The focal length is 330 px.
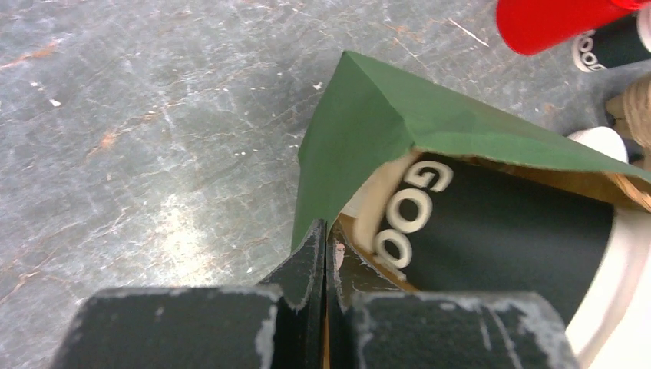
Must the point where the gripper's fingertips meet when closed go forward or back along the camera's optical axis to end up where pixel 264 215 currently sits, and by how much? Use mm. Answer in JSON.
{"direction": "forward", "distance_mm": 231}

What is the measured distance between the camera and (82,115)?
1.082 ft

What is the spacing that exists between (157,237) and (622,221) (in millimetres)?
372

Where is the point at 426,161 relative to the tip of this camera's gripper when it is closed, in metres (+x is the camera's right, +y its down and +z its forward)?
(0.047, -0.030, 0.007)

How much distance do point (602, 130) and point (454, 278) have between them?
476 millimetres

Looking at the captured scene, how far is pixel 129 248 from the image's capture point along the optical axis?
0.34 m

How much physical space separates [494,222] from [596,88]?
55.0 cm

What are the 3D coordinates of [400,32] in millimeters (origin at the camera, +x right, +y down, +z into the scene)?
(89, -196, 424)

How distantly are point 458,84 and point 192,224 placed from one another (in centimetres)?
38.1

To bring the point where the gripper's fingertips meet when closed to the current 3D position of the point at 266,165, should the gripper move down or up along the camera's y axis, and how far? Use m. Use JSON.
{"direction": "up", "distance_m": 0.041}

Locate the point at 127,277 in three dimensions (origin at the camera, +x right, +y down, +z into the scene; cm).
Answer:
(-21.2, 9.5, 34.2)

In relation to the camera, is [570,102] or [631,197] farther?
[570,102]

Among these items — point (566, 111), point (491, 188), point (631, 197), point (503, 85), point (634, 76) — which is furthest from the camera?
point (634, 76)

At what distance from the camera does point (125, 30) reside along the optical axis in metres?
0.34

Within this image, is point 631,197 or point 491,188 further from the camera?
point 491,188

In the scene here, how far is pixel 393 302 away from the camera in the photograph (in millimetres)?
33

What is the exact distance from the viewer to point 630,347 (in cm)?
10.9

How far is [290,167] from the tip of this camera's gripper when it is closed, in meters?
0.25

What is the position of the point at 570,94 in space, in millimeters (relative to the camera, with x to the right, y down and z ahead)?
(368, -139, 504)

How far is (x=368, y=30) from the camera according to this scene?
1.354ft

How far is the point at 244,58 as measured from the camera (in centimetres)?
37.2

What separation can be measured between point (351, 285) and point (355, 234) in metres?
0.09

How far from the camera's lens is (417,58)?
0.43 m

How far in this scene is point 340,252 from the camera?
103 mm

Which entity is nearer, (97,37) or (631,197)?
(631,197)

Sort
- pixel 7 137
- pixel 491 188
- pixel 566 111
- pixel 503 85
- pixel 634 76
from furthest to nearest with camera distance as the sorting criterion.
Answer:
pixel 634 76 → pixel 566 111 → pixel 503 85 → pixel 7 137 → pixel 491 188

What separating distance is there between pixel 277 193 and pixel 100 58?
0.23m
